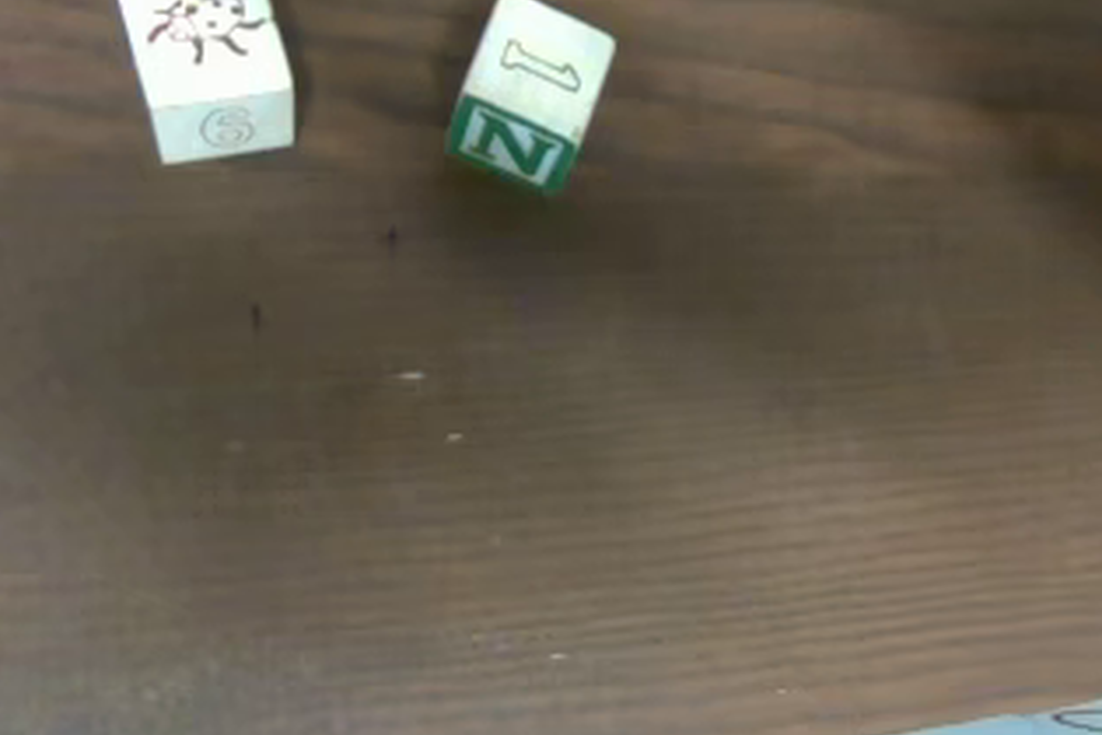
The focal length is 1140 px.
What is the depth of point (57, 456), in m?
0.247
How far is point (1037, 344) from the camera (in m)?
0.332
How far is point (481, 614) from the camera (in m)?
0.271
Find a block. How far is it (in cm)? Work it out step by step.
Location: (201, 12)
Edges: (143, 79), (277, 41)
Span in pixels = sqrt((277 - 143)**2 + (79 - 41)**2) = 139 px
Real span ~ 2.9 cm
Depth = focal length * real span / span in pixels = 1140 * 2.9 / 139 = 23.8 cm
